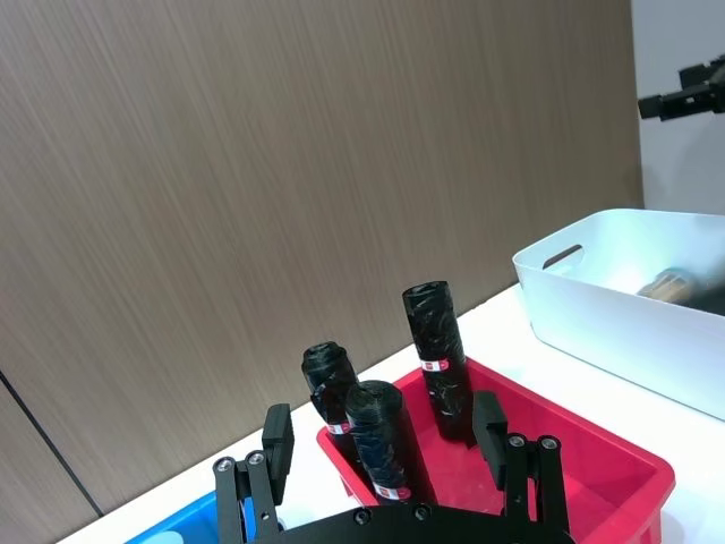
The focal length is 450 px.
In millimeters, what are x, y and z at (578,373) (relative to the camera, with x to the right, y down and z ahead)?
(241, 121, 500)

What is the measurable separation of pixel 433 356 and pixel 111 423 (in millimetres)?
364

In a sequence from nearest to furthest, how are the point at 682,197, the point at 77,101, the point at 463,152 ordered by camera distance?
1. the point at 77,101
2. the point at 463,152
3. the point at 682,197

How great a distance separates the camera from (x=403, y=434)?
0.971 feet

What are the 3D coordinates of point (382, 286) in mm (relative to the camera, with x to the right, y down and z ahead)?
(25, 29, 624)

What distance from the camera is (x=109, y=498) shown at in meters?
0.504

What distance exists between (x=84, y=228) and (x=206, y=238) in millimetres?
120

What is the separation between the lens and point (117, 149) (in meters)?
0.452

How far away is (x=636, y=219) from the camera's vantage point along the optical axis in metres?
0.585

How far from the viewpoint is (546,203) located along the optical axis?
2.419ft

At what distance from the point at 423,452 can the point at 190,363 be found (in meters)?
0.282

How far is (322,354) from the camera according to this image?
1.233 feet

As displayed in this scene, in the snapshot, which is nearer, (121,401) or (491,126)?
(121,401)

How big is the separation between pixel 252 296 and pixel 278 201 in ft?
0.392

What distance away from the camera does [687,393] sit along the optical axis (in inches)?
15.89

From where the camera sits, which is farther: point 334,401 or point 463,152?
point 463,152

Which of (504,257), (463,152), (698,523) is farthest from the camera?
(504,257)

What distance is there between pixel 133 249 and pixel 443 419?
1.212 ft

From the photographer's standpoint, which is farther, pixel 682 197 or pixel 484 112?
pixel 682 197

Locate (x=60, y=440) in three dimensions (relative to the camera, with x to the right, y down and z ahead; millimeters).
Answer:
(-324, 187, 472)

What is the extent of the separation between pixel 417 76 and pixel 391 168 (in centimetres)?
12.6

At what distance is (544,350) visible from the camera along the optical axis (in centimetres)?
55.4

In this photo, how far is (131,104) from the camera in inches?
17.76
